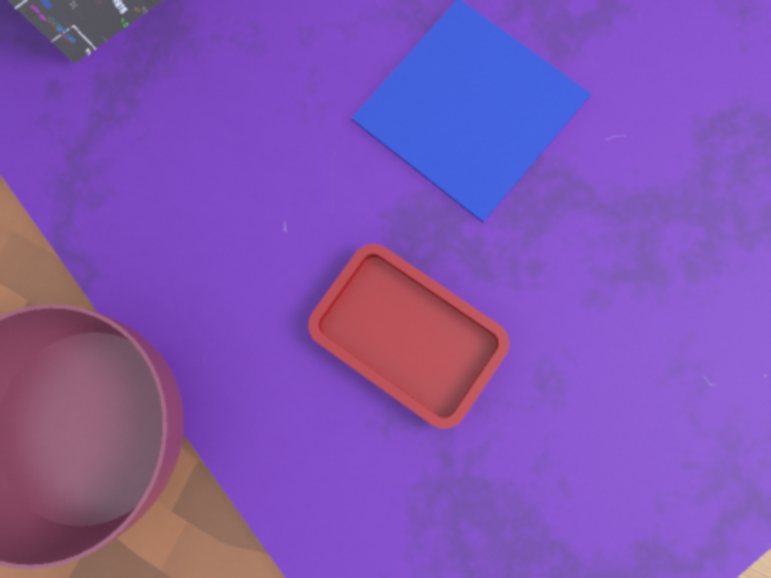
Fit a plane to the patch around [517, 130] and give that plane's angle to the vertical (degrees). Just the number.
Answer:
90
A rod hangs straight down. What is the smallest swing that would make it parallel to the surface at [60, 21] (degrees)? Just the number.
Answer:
0
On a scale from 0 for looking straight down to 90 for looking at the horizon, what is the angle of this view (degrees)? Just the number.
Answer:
10
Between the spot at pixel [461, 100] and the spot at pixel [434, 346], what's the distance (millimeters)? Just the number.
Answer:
135
